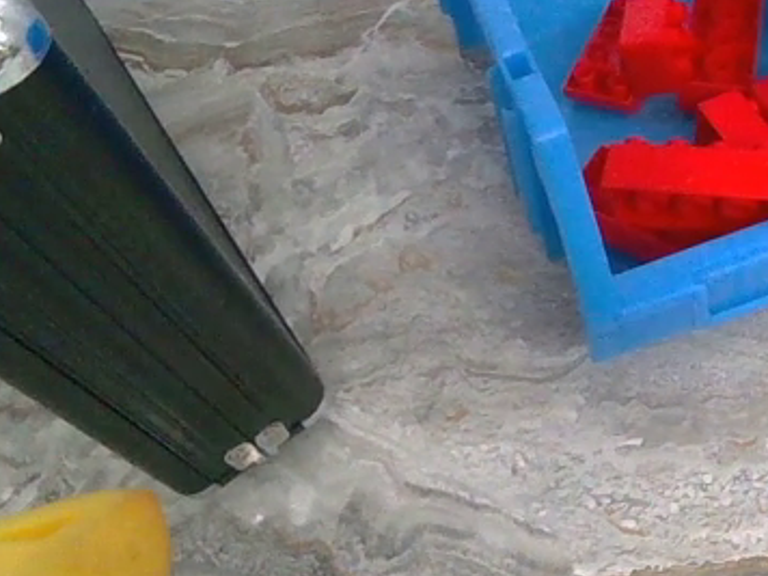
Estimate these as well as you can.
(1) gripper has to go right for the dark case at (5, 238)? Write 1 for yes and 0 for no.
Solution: 0
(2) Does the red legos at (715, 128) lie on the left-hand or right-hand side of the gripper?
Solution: right
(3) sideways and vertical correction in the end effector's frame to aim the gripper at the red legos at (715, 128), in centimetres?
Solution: 7.8 cm right, then 4.3 cm down
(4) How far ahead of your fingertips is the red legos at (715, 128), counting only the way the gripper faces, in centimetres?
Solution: about 25.2 cm
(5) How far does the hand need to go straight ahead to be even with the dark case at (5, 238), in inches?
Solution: about 3.7 in
